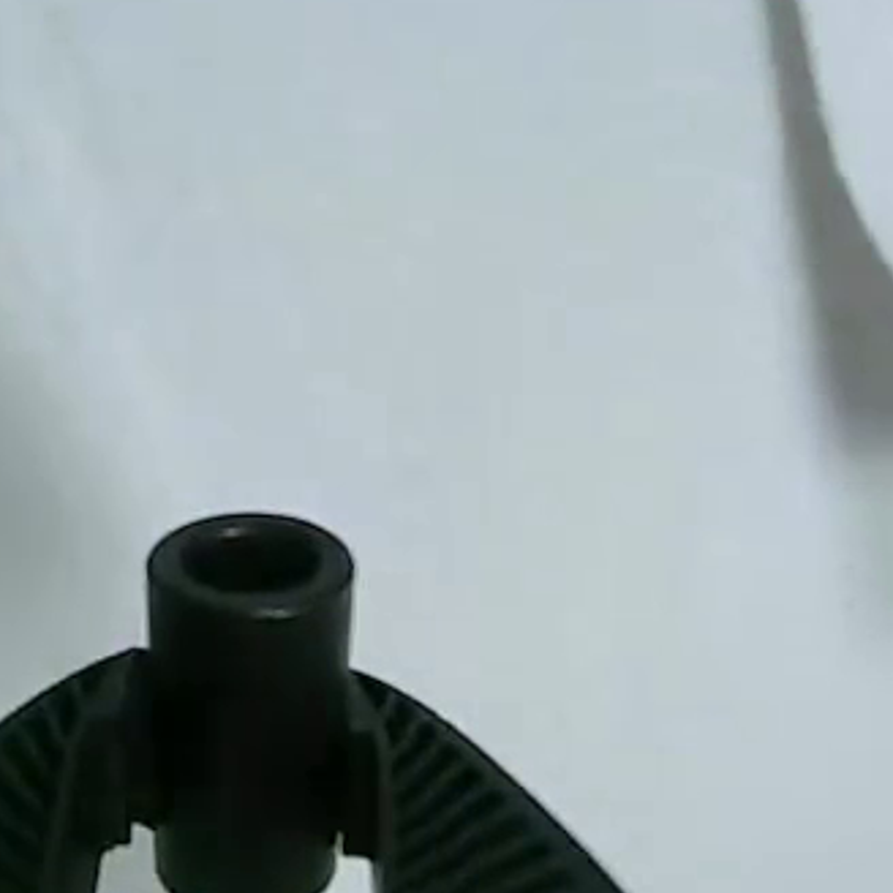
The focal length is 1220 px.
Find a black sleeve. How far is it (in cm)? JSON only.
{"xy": [249, 703], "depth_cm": 11.9}
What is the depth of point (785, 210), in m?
0.174
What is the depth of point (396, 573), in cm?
18.3
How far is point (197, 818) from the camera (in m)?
0.127
